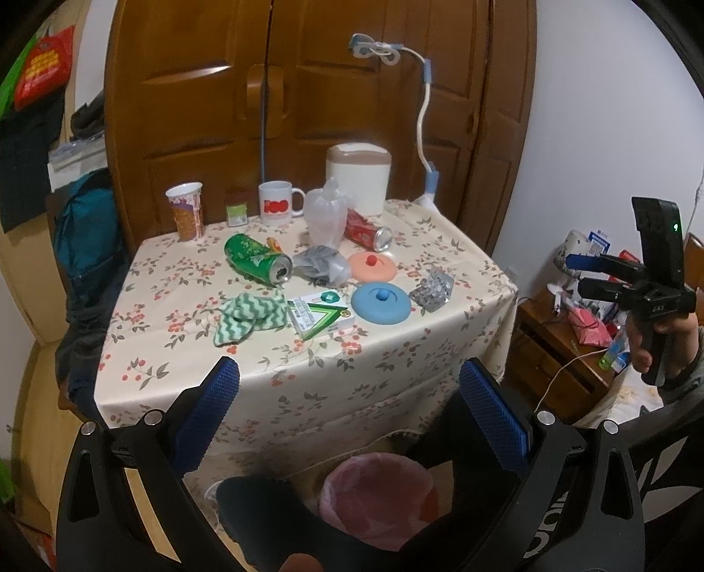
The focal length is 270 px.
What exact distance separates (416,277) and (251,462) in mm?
515

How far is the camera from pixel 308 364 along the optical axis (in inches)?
13.28

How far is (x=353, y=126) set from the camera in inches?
25.80

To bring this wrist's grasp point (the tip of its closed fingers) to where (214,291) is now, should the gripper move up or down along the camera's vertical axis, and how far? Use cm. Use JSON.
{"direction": "up", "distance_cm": 3.0}

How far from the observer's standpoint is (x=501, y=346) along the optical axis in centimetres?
56.9

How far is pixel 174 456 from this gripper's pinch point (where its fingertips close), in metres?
0.09

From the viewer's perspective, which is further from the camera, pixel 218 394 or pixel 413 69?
pixel 413 69

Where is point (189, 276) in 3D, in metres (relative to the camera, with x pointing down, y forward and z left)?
(-0.023, 0.454, 0.305)

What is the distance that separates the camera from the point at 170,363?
0.30 m

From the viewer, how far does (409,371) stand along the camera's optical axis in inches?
18.36

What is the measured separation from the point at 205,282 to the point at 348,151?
1.437 ft

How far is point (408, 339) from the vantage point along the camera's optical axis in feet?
1.30

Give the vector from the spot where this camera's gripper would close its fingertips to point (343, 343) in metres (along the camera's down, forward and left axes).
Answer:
(0.041, 0.233, 0.008)

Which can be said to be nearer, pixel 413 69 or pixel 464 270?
pixel 464 270

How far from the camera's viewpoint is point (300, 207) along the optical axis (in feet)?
2.27

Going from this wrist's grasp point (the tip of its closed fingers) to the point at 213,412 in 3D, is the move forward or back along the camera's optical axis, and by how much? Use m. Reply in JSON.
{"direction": "back", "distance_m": 0.045}

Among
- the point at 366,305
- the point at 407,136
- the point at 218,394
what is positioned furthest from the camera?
the point at 407,136

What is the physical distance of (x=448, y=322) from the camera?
1.399 feet

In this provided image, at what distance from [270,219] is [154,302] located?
0.34 meters

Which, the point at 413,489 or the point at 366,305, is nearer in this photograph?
the point at 366,305

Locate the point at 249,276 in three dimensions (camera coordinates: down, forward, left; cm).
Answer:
(-2.1, 46.8, 18.0)

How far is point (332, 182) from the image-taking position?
1.423ft

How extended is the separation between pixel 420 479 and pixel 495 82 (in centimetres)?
136.5

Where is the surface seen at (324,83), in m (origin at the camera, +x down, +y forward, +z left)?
(-0.523, 0.546, 0.063)

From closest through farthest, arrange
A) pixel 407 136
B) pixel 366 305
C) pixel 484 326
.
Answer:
pixel 366 305
pixel 484 326
pixel 407 136

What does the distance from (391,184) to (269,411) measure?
0.74m

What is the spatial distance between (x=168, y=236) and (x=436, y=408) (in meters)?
0.84
